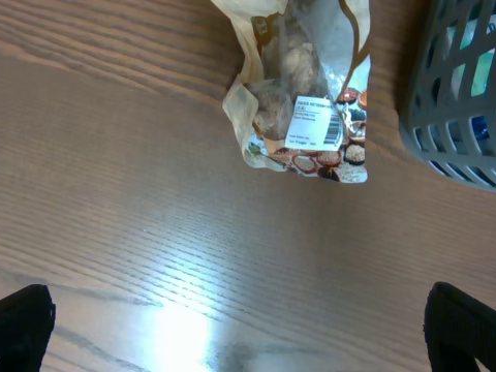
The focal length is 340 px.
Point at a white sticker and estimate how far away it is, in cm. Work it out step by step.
Pixel: (316, 125)
Edge pixels: (313, 149), (318, 98)
Span in the image = √((318 - 313)² + (149 - 98)²) = 51 px
Actual span ≈ 4.0 cm
Depth = focal length × actual span / span in the image = 340 × 4.0 / 51 = 26.7 cm
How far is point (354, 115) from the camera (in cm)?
27.3
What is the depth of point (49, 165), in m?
0.30
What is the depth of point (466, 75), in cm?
18.0
